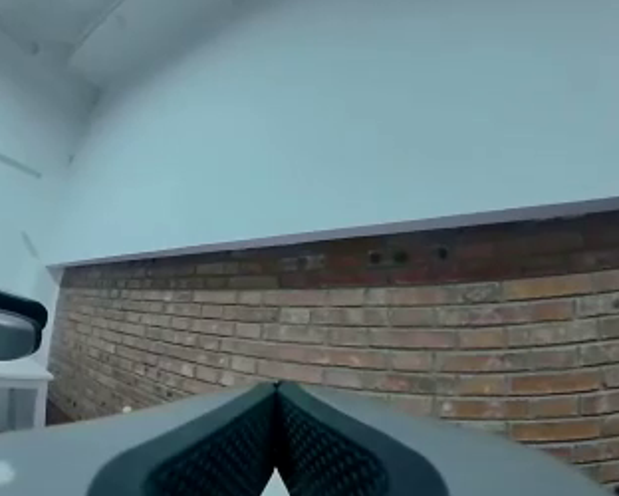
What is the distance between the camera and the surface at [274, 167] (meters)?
About 0.99 meters.

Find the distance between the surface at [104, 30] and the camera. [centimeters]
Its depth is about 167 centimeters.

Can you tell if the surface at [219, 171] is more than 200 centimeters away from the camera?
no

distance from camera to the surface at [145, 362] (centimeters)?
It's roughly 121 centimeters from the lens.

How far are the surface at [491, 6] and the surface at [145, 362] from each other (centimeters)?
Estimated: 198 centimeters.

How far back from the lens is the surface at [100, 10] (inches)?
61 inches or so.

